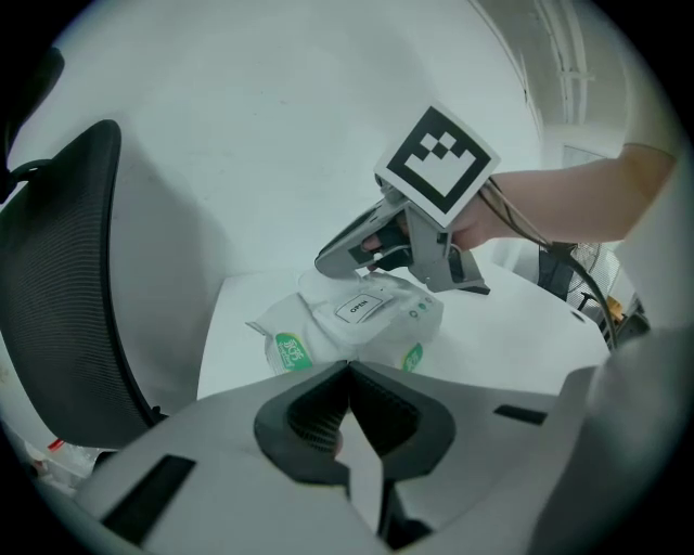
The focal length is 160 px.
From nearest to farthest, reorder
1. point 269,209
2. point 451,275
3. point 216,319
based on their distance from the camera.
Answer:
point 451,275
point 216,319
point 269,209

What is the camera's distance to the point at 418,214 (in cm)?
10.3

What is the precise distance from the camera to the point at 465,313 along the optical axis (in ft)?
0.930

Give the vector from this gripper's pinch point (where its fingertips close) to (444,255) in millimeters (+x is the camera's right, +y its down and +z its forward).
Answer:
(69, -72, 10)

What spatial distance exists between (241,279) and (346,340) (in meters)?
0.236

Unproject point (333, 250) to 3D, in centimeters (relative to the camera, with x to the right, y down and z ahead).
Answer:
(-1.4, -2.6, 15.6)

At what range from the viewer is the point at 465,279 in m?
0.146

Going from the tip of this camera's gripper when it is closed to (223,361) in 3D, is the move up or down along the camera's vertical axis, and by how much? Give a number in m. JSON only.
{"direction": "down", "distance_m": 0.026}

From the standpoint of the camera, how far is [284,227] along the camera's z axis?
272mm

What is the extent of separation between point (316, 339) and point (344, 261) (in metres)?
0.077

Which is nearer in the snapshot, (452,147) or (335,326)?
(452,147)

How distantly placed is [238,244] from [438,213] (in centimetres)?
28.9

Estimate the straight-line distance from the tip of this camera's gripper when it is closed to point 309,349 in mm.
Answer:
40

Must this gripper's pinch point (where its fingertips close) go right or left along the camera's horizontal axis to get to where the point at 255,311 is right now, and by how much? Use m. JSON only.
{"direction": "left", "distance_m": 0.128}

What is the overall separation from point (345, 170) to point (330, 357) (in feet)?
0.996

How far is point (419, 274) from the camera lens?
0.157m

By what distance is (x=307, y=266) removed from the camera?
1.073 feet

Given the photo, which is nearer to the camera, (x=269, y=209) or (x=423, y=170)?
(x=423, y=170)

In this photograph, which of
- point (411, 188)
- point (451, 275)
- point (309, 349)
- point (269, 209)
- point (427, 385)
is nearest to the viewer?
point (427, 385)

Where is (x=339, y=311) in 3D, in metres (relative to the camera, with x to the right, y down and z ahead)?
(-0.007, 0.029, 0.140)

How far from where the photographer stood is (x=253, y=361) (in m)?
0.133

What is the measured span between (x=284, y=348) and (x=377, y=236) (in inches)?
4.52

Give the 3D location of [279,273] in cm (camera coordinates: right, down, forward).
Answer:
(-12.7, -0.8, 29.0)

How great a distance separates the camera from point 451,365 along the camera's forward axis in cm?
18.1

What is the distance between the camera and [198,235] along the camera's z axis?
207mm

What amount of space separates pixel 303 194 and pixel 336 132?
0.422 feet

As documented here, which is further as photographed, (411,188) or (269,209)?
(269,209)
